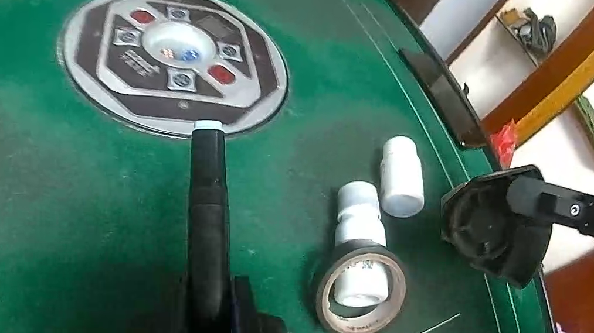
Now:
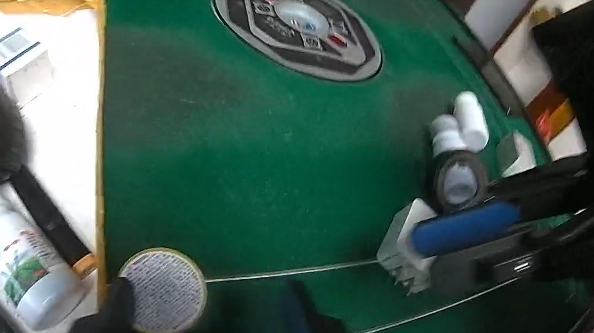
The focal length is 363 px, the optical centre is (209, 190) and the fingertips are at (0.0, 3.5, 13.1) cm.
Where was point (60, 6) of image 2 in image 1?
out of view
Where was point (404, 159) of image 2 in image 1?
[287, 247]
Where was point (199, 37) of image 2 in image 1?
[26, 93]
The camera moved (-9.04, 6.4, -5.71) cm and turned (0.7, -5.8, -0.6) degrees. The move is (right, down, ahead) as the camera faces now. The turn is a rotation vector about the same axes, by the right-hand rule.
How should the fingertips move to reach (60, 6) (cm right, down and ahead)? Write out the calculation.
Match in image 1: out of view, so can't triangulate
Estimated depth ≈ 22.5 cm
Right of the camera ≈ -10.9 cm
Down from the camera ≈ -13.5 cm
Offset = (right, down, depth) − fingertips = (-10.9, -13.5, 22.5) − (0.0, 3.5, 13.1) = (-10.9, -17.0, 9.4) cm
Between the fingers? no
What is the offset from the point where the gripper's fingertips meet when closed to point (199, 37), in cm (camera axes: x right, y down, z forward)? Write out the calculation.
Match in image 1: (26, 93)
Lens distortion: too large to triangulate
Estimated depth ≈ 28.2 cm
Right of the camera ≈ -0.8 cm
Down from the camera ≈ -12.7 cm
Offset = (right, down, depth) − fingertips = (-0.8, -12.7, 28.2) − (0.0, 3.5, 13.1) = (-0.8, -16.2, 15.1) cm
Between the fingers? no
